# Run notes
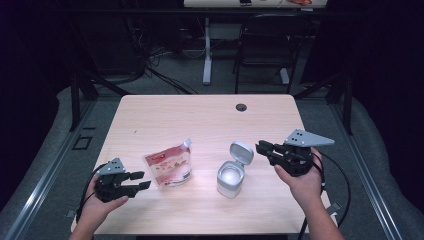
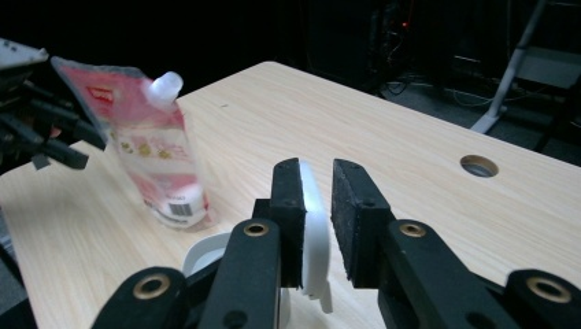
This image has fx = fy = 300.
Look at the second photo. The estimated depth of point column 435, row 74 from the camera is 1893 millimetres.
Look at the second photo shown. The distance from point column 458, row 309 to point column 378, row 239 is 29 millimetres.
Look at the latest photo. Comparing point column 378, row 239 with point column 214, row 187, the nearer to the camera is point column 378, row 239.
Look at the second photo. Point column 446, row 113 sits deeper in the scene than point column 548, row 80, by 379 millimetres.
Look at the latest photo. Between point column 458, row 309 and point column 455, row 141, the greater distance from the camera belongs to point column 455, row 141.
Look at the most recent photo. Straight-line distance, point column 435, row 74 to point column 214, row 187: 1893 millimetres.
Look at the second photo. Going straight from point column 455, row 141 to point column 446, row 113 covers 1366 millimetres.
